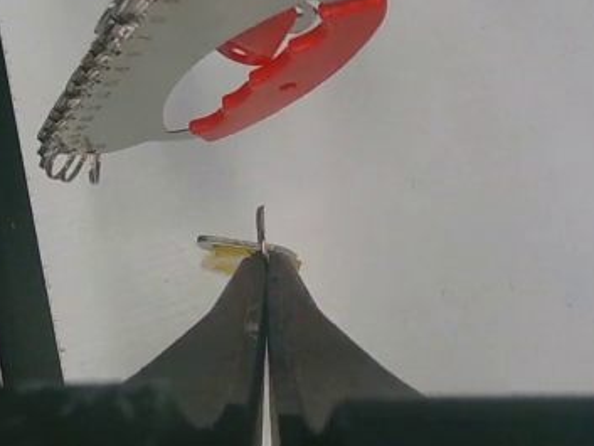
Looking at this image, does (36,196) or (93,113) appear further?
(36,196)

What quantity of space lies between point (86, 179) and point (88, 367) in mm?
108

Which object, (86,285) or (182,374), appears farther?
(86,285)

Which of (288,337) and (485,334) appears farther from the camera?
(485,334)

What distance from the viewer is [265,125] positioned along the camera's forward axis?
15.79 inches

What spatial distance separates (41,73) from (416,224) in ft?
0.81

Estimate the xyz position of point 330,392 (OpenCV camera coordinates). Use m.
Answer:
(0.004, 0.020, 0.077)

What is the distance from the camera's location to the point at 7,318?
14.30 inches

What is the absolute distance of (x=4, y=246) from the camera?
1.212 ft

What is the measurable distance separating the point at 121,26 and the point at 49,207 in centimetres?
23.0

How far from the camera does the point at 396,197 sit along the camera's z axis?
0.40 metres

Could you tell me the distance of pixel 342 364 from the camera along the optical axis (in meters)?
0.09

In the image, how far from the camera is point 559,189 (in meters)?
0.42

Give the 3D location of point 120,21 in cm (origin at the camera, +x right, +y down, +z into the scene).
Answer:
(-4.7, -5.4, 17.2)

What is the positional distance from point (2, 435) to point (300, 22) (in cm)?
16.0

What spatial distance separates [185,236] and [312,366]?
30.4 centimetres

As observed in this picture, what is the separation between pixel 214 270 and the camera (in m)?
0.38

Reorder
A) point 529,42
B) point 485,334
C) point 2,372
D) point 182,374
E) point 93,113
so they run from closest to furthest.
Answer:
1. point 182,374
2. point 93,113
3. point 2,372
4. point 485,334
5. point 529,42

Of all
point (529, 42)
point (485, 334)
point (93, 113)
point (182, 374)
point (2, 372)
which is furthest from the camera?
point (529, 42)

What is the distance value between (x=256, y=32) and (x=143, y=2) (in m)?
0.03

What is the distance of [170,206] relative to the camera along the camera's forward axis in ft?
1.26

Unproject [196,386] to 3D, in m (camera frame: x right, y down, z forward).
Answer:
(-0.012, 0.019, 0.079)

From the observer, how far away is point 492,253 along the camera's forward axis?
40.6cm
